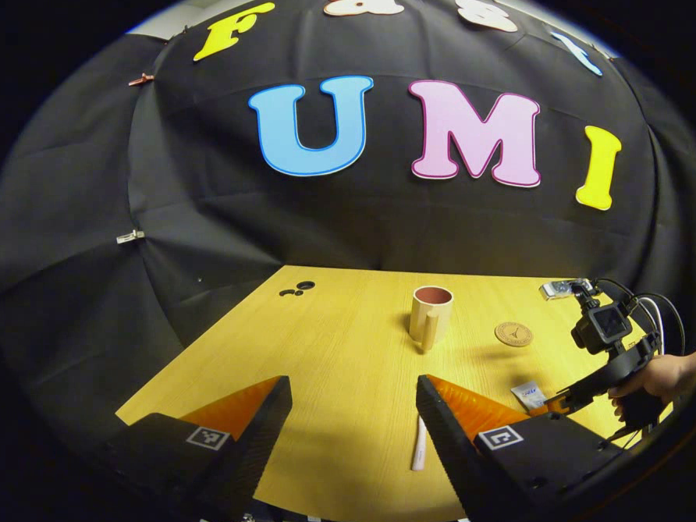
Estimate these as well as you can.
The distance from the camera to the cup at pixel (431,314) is 37.5 cm.
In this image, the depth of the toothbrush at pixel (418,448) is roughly 21.2 cm.
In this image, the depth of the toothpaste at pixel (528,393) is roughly 26.3 cm.
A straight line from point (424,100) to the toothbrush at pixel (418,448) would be 75.4 cm long.
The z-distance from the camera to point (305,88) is 49.4 cm.
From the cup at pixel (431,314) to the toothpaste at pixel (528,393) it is 23.4 cm.
